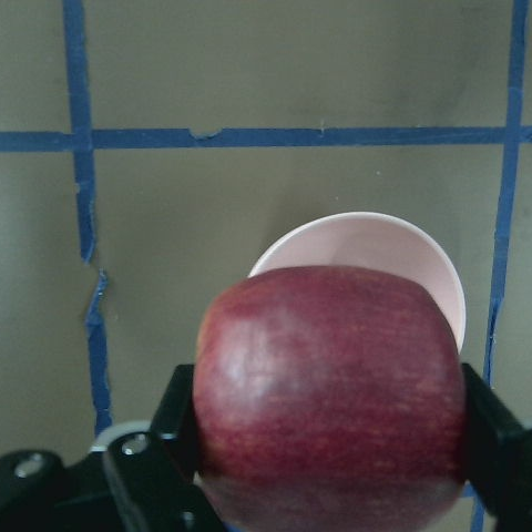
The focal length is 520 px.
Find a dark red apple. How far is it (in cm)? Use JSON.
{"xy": [331, 394], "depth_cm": 11.7}
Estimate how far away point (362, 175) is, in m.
0.296
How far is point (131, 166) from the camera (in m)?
0.270
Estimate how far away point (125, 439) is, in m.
0.108
